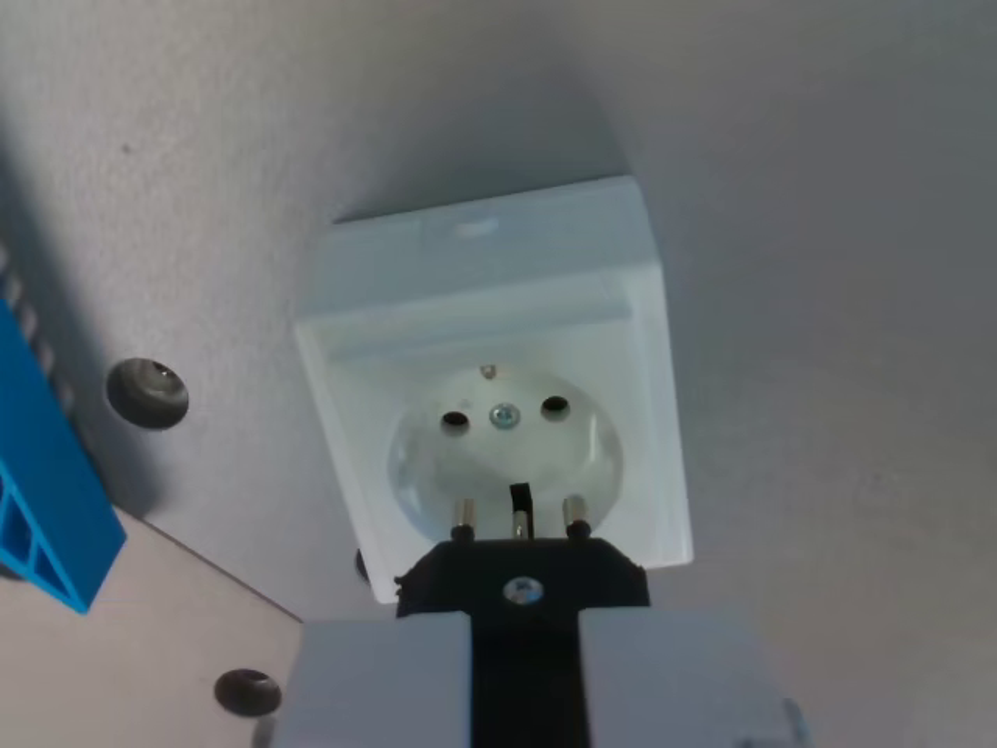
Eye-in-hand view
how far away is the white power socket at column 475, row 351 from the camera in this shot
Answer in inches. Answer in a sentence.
The white power socket at column 475, row 351 appears at a camera distance of 6.0 in.

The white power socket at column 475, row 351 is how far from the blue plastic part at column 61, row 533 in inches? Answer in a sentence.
The straight-line distance between the blue plastic part at column 61, row 533 and the white power socket at column 475, row 351 is 4.1 in.

